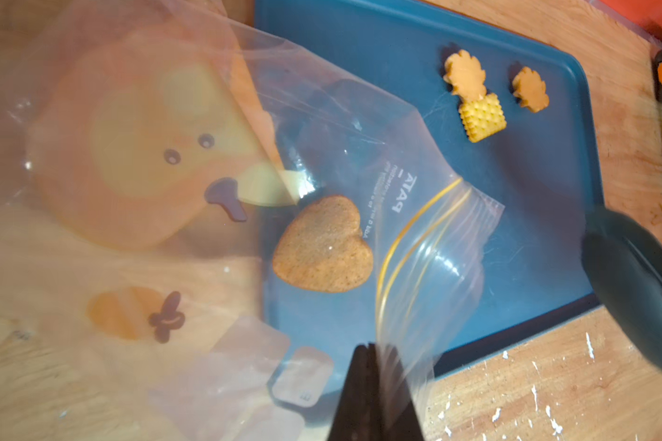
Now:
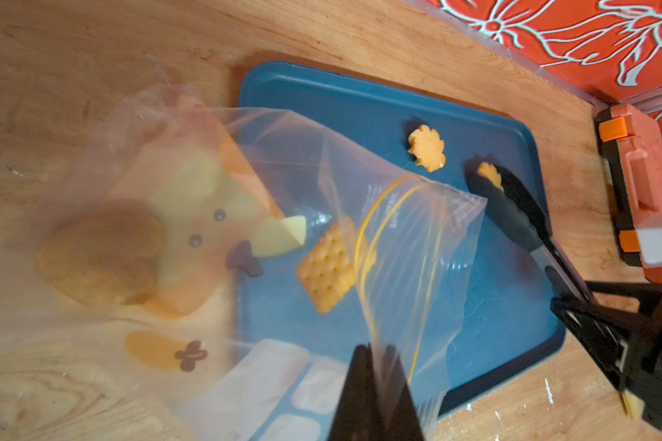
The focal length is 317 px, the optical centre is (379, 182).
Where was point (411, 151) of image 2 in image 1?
[447, 78]
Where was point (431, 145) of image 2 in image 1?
[470, 74]
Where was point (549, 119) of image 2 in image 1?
[602, 56]
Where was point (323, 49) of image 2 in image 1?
out of view
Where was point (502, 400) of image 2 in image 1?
[540, 350]
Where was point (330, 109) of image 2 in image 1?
[357, 27]
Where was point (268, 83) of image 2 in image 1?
out of view
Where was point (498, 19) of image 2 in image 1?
out of view
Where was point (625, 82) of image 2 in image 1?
out of view
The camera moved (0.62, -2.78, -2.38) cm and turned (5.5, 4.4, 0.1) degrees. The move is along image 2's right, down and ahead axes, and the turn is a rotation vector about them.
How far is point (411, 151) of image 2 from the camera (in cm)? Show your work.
Match in image 1: (447, 78)
Lens distortion: small, but non-square pixels can throw off triangulation
Depth by eye ≈ 30.3 cm
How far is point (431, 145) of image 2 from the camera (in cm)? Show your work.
Match in image 1: (470, 74)
Lens distortion: small, but non-square pixels can throw off triangulation
Depth by eye ≈ 31.2 cm
